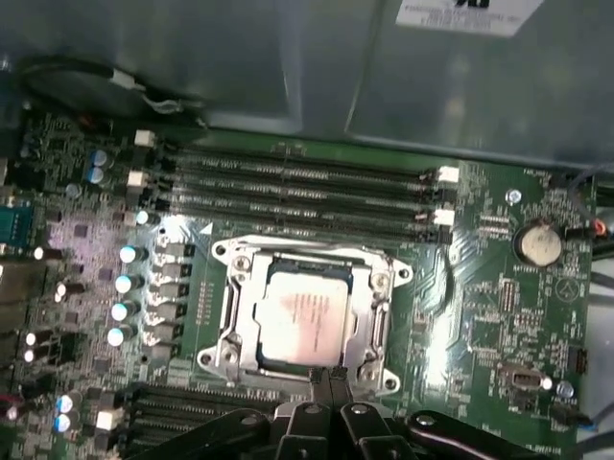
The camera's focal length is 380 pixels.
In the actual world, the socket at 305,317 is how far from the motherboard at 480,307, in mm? 90 millimeters
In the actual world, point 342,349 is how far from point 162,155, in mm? 133 millimeters
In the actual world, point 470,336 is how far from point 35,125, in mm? 257 millimeters
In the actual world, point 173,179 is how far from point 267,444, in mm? 142 millimeters
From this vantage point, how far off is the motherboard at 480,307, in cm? 19.5 centimeters
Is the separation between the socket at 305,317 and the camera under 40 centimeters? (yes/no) yes
